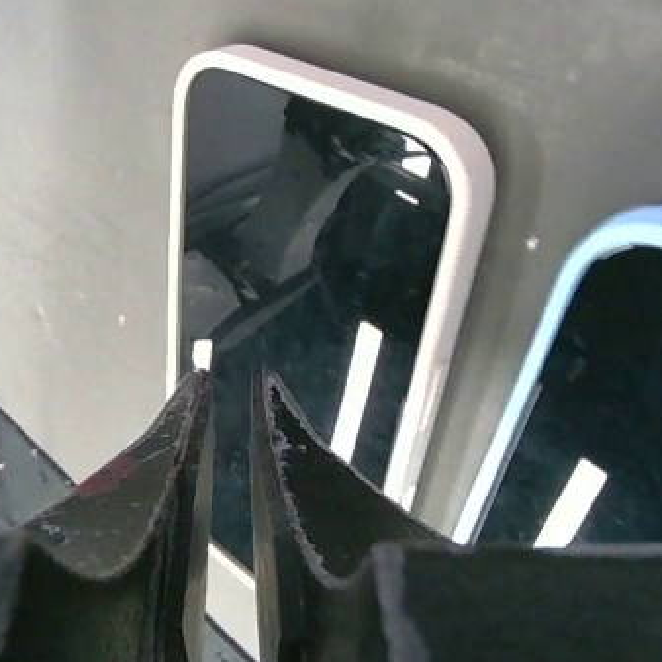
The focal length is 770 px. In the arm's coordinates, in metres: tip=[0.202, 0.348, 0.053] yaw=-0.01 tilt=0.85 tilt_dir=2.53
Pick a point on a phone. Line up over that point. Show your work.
Phone: at (333, 196)
Going straight down, the gripper lands at: (328, 333)
Error right in the image ≈ 0.000 m
Error up in the image ≈ 0.031 m
Image right, in the arm's axes = (cos(yaw), sin(yaw)) = (cos(-0.01), sin(-0.01)) = (1.000, -0.010)
Image up, in the arm's axes = (-sin(yaw), cos(yaw)) = (0.010, 1.000)
Move = error right × image right + error up × image up = 0.000 × (1.000, -0.010) + 0.031 × (0.010, 1.000) = (0.000, 0.031) m
Target = tip + move = (0.202, 0.348) + (0.000, 0.031) = (0.202, 0.379) m
Distance to move = √(0.000² + 0.031²) = 0.031 m
Lined up to begin with (within 0.02 m)? 0.031 ≥ 0.02, so no
